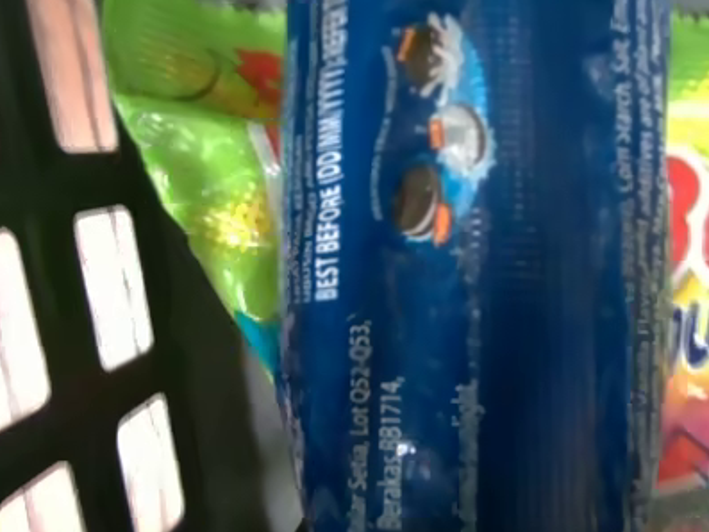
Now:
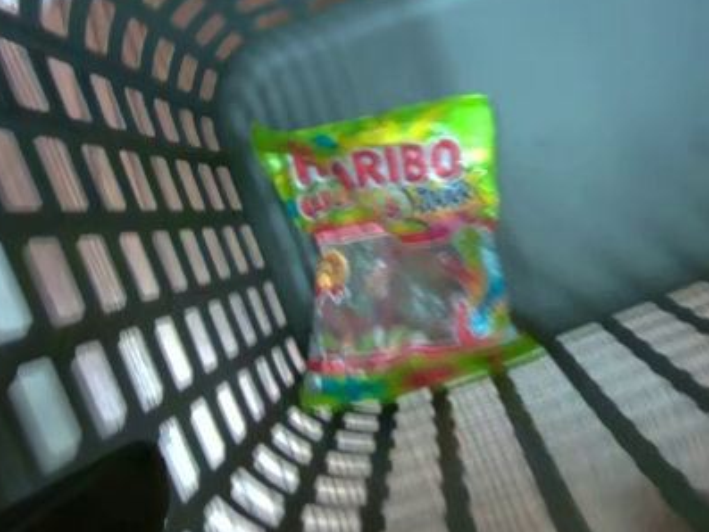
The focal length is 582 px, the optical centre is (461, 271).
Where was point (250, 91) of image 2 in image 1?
out of view
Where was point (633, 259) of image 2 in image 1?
out of view
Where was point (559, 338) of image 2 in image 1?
out of view
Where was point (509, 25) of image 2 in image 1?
out of view
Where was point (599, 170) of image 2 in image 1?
out of view
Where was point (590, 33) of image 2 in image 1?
out of view
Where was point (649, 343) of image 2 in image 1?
out of view
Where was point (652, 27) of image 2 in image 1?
out of view
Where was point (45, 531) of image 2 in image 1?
on the gripper
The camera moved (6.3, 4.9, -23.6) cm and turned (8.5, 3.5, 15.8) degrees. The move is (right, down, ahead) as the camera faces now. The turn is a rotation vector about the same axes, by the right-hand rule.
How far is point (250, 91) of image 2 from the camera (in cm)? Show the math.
In image 1: out of view, so can't triangulate
Depth by eye ≈ 34.7 cm
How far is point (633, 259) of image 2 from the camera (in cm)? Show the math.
In image 1: out of view, so can't triangulate
Depth by eye ≈ 36.5 cm
